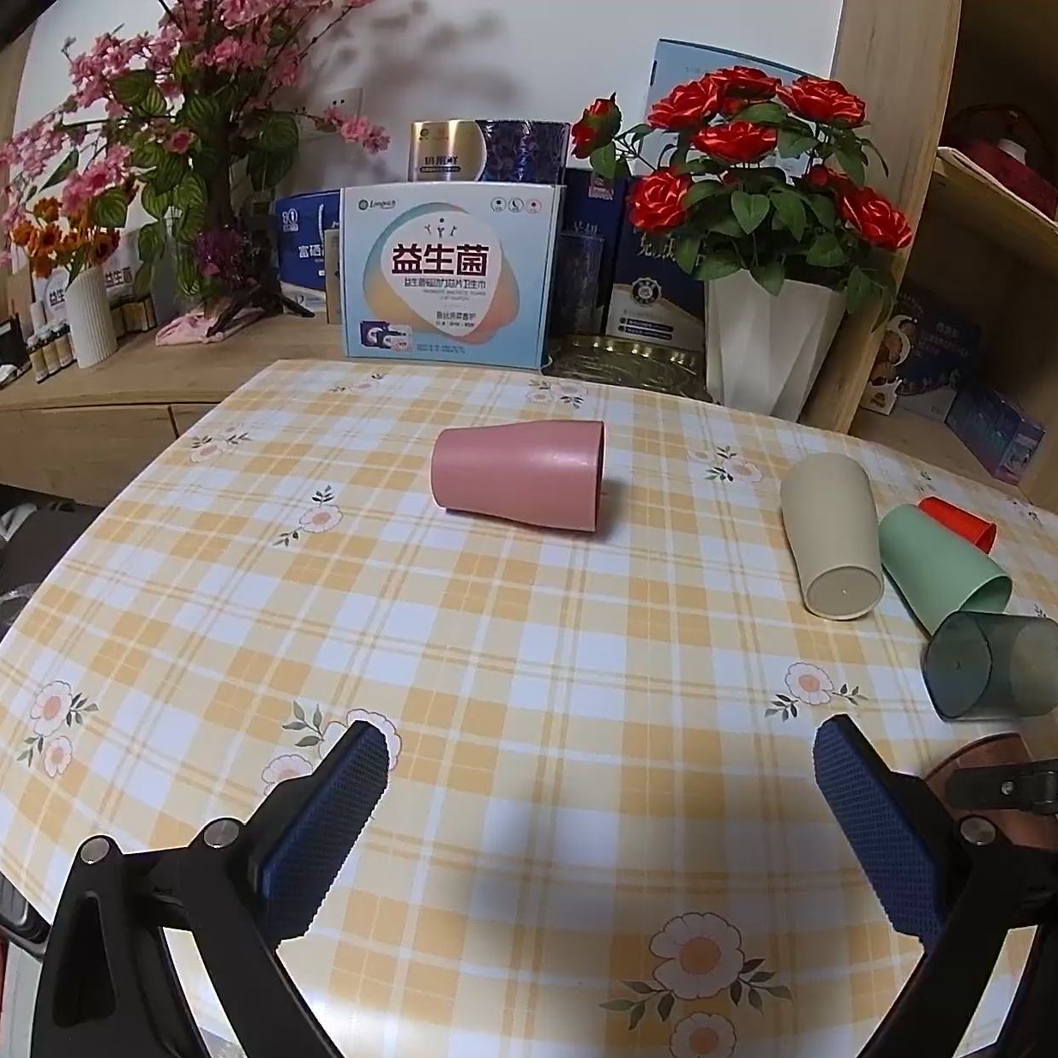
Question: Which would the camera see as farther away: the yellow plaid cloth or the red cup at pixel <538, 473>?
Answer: The red cup

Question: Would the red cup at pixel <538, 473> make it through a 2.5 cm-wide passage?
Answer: No

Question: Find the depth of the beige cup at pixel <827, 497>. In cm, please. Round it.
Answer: 33 cm

